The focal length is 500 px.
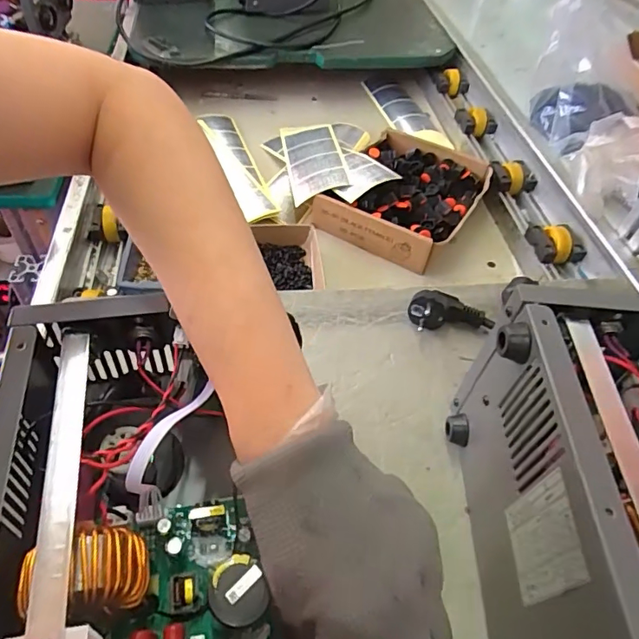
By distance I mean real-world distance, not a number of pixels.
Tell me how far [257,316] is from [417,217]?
0.479 m

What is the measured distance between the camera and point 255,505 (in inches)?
8.89

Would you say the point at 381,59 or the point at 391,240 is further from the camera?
the point at 381,59

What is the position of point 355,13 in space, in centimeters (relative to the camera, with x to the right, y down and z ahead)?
(7.7, -66.1, 104.2)

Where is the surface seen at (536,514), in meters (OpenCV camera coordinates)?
(0.118, 0.107, 0.292)

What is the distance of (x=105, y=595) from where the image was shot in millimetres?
223

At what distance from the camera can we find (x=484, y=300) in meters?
0.541

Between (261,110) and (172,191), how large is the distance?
75.5 cm

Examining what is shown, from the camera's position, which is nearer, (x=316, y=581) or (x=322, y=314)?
(x=316, y=581)

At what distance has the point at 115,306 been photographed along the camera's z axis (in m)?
0.282

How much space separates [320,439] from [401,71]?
0.879 metres

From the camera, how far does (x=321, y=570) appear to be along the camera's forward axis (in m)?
0.204

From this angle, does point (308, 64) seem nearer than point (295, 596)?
No

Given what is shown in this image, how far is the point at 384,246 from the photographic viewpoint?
652 millimetres

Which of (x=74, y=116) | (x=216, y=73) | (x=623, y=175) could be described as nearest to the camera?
(x=74, y=116)

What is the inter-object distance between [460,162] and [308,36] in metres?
0.453

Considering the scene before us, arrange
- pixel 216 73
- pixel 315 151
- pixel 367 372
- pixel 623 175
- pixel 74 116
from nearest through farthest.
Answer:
pixel 74 116 < pixel 367 372 < pixel 623 175 < pixel 315 151 < pixel 216 73

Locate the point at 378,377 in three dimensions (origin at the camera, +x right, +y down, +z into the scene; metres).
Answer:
(0.052, 0.052, 0.463)

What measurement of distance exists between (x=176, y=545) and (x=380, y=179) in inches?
20.42

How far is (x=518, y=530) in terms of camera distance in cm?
30.8

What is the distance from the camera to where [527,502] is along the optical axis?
0.984 ft

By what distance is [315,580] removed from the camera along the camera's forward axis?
203 millimetres

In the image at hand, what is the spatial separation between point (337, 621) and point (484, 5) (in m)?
1.509
